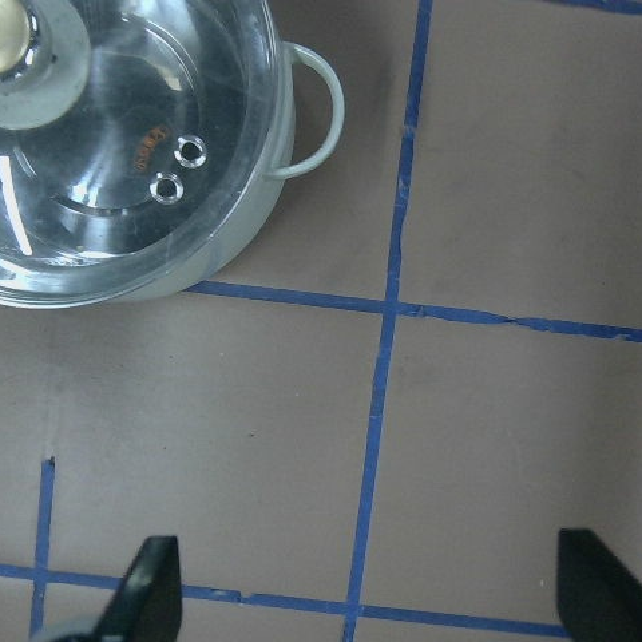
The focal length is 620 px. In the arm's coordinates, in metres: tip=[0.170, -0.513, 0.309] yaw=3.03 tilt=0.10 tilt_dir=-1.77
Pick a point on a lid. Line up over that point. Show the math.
Lid: pixel (40, 123)
Where the gripper would land: (333, 392)
Gap right in the picture ≈ -0.137 m
Gap up in the picture ≈ 0.152 m
Picture right, in the arm's axes = (cos(yaw), sin(yaw)) = (cos(3.03), sin(3.03)) = (-0.994, 0.111)
Picture up, in the arm's axes = (-sin(yaw), cos(yaw)) = (-0.111, -0.994)
Move = gap right · picture right + gap up · picture up = -0.137 · (-0.994, 0.111) + 0.152 · (-0.111, -0.994) = (0.119, -0.166) m
Target = tip + move = (0.170, -0.513) + (0.119, -0.166) = (0.289, -0.679) m
Length of the move = √(0.119² + (-0.166)²) = 0.204 m
Lined up before the move (within 0.02 m)? 0.204 ≥ 0.02, so no
